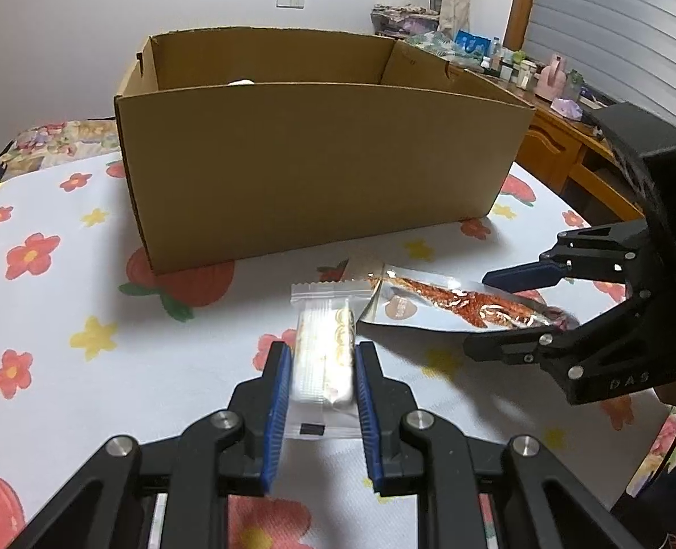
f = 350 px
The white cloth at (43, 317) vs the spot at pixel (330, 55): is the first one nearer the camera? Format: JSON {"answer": true}
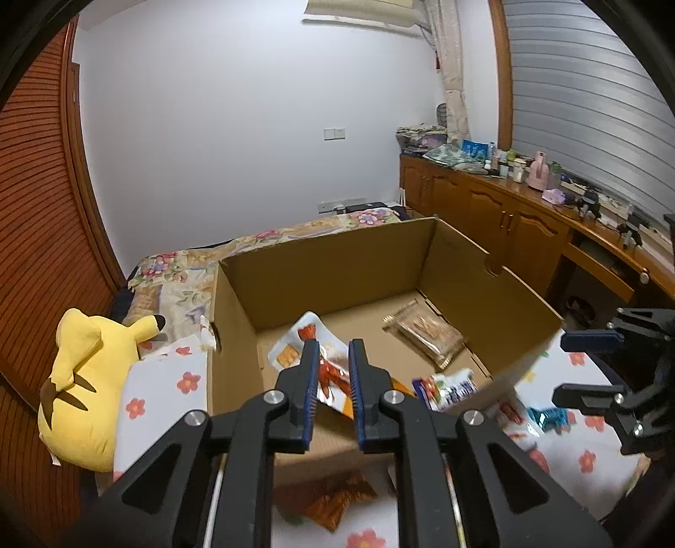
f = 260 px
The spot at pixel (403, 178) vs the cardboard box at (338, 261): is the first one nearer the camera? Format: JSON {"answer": false}
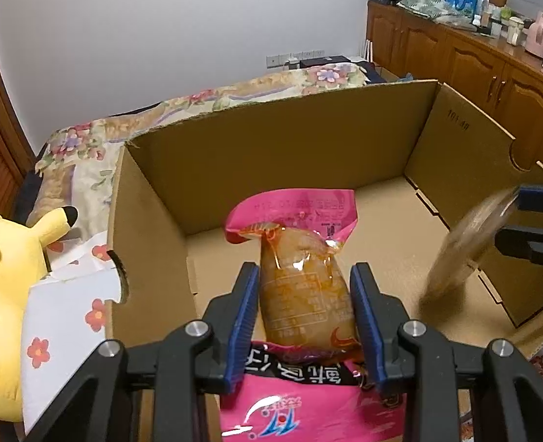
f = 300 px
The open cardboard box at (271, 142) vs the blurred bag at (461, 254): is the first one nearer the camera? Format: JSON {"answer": false}
